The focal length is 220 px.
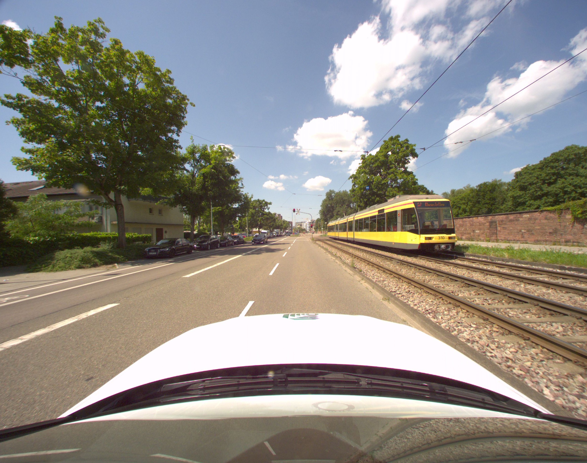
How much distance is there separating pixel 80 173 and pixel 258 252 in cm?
1277

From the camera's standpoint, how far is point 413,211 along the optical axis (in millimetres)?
15629

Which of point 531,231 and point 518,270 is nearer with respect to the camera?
point 518,270

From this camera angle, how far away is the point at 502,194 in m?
68.3

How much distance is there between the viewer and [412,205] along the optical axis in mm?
11601

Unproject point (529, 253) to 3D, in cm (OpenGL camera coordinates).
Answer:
(943, -93, -895)

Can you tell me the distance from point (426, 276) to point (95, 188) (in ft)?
62.6

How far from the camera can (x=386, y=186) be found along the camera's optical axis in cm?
3558

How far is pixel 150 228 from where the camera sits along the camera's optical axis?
29.6 metres

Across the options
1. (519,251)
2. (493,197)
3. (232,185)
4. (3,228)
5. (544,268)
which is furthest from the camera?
(493,197)

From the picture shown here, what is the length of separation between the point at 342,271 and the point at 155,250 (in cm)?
1390

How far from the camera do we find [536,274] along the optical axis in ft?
23.3

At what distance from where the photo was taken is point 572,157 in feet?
142

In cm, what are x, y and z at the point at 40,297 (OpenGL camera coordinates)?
(-697, -180, -595)

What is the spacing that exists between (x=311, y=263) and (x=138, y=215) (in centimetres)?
2717

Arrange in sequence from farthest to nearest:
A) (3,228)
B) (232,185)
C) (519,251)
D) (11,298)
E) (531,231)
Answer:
(232,185), (531,231), (3,228), (519,251), (11,298)

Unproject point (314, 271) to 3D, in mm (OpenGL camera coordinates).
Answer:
(647, -1546, -8239)

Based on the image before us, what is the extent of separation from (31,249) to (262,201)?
5354 cm

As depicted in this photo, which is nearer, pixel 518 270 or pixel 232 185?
pixel 518 270

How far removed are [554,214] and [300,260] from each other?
48.1 ft

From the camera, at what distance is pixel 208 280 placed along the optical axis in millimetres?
7024

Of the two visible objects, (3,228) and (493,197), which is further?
(493,197)

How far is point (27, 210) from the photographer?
14.3 m
